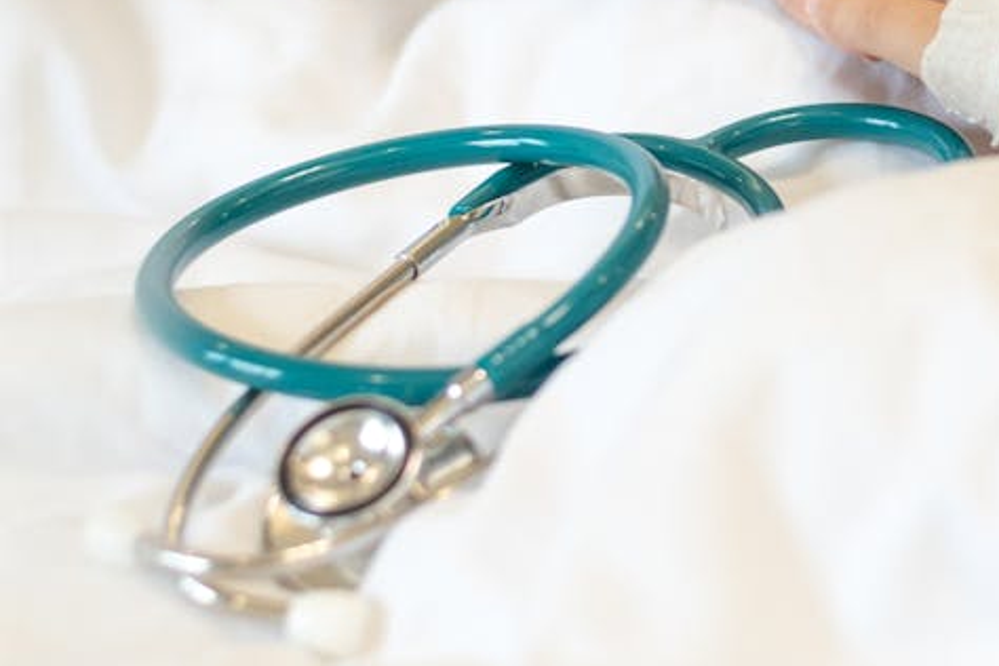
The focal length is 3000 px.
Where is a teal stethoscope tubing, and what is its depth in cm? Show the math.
Position in the image: (521, 167)
Endpoints: (148, 319), (951, 129)
Apparent size = √((951 − 148)² + (319 − 129)²) = 825 px
Real size ≈ 20.6 cm
Distance from the camera = focal length × real size / apparent size = 3000 × 20.6 / 825 = 74.9 cm
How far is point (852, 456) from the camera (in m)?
0.621
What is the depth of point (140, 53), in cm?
92.5
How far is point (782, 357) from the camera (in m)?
0.633
